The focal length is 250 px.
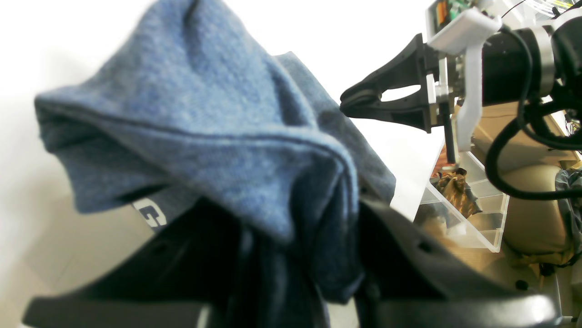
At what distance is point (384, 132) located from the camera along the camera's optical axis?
1.140 feet

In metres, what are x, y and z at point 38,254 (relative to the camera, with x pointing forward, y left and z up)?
(0.162, 0.173, -0.059)

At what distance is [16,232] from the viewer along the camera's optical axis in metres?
0.161

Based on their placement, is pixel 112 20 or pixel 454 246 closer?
pixel 112 20

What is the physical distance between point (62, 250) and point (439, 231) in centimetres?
186.8

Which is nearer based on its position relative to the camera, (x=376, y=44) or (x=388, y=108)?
(x=388, y=108)

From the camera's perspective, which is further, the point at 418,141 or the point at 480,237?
the point at 480,237

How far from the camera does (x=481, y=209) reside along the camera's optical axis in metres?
1.636

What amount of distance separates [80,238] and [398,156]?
351 millimetres

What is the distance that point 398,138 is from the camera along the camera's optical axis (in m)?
0.356

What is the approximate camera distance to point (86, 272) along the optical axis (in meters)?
0.169

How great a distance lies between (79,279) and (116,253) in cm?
2.5

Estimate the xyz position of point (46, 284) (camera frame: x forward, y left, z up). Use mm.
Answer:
(160, 165, -78)

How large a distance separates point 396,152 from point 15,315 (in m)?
0.392

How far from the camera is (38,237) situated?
16.5cm

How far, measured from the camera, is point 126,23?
0.734ft

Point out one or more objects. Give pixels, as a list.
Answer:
- cloth (218, 136)
- white printed letter (152, 213)
- clear plastic bin (472, 213)

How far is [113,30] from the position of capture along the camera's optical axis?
21.8cm
